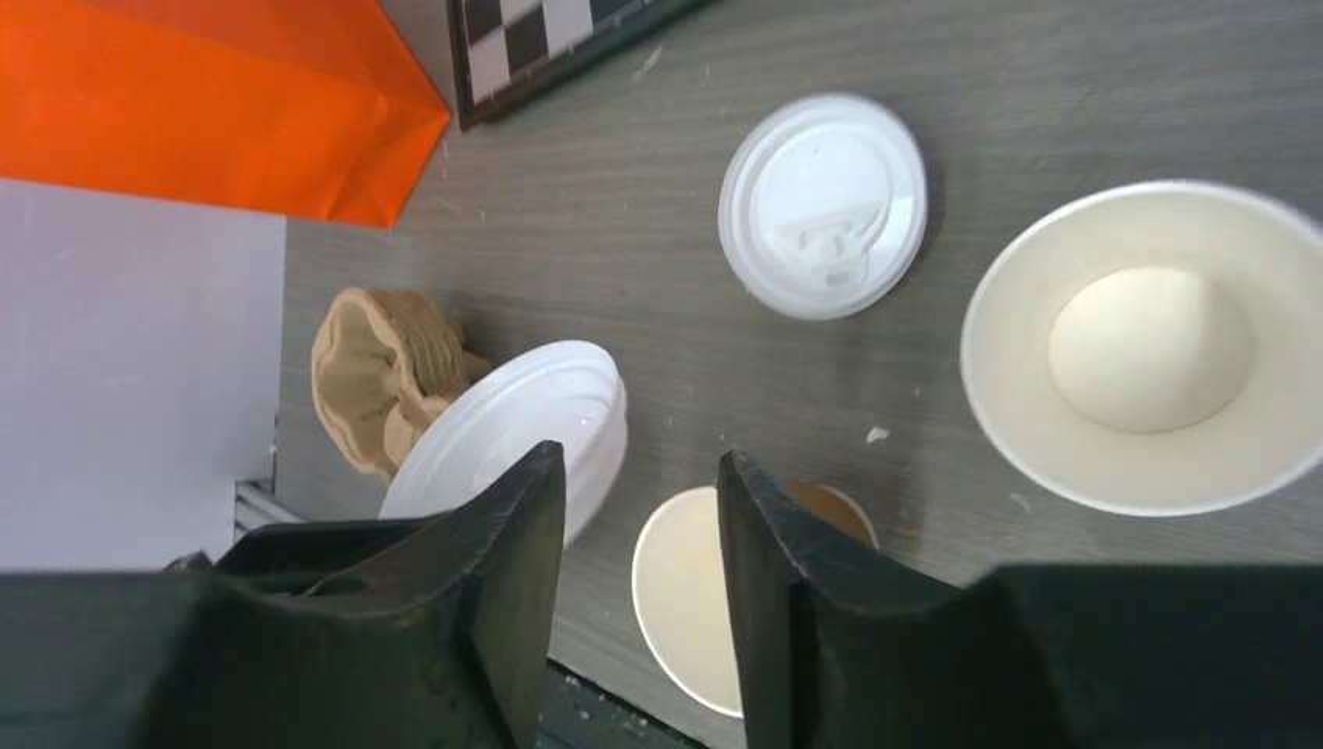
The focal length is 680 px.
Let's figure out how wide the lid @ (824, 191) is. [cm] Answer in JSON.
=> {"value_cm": 9.1}
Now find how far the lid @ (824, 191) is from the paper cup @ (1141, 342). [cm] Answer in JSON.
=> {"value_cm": 13.5}
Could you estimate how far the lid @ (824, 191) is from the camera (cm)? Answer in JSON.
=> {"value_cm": 29.7}
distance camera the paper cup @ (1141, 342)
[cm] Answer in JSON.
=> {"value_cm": 24.5}
